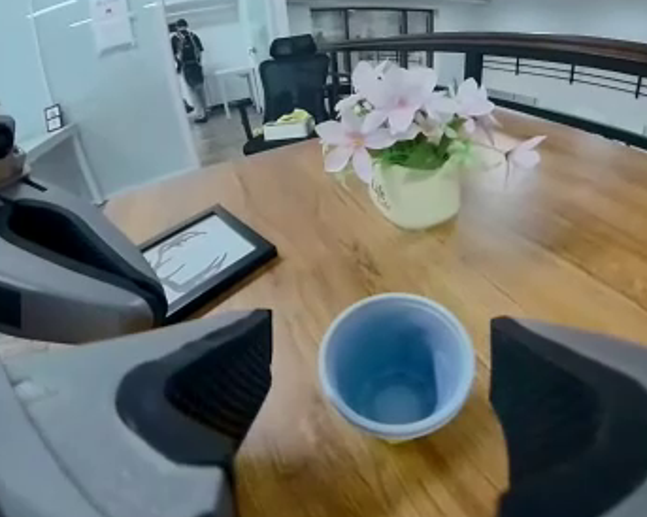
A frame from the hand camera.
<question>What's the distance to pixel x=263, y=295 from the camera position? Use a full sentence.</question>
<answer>The range from the camera to pixel x=263, y=295 is 298 millimetres.</answer>
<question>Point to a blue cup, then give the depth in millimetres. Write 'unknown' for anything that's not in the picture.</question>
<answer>x=397, y=366, 194 millimetres</answer>
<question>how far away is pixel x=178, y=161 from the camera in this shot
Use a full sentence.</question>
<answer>From where the picture was taken, pixel x=178, y=161 is about 2541 millimetres away.</answer>
